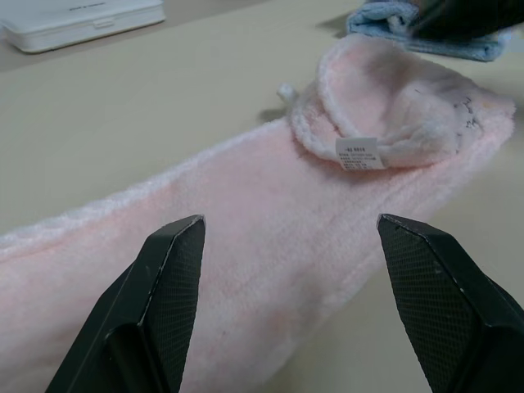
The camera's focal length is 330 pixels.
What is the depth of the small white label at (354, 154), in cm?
17.3
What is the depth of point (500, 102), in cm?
17.7
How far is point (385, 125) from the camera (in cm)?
18.5
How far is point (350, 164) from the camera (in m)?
0.170
